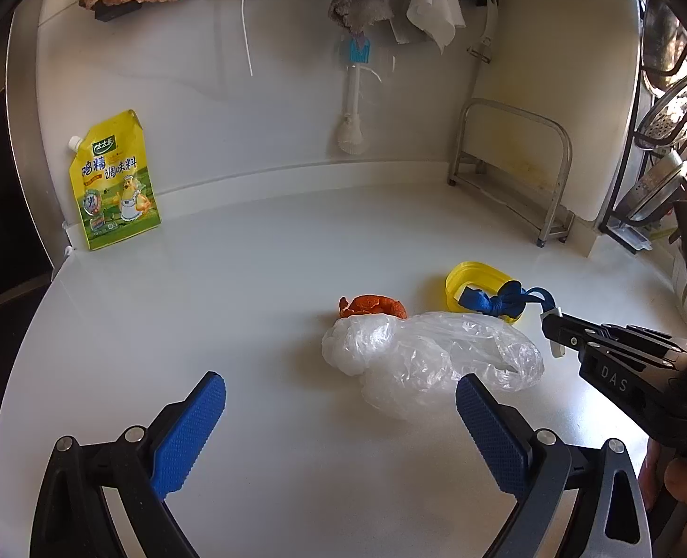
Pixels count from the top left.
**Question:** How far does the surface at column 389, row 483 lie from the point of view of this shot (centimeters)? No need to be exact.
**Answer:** 12 centimeters

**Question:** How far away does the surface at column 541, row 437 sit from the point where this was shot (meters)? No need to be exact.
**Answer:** 0.06 meters

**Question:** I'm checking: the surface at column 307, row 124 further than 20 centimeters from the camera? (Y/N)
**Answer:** Y

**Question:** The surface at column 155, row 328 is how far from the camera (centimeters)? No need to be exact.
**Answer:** 20 centimeters

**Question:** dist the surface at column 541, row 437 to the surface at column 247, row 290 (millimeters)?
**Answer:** 235 millimeters

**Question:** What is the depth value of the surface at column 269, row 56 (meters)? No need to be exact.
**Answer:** 0.29 meters

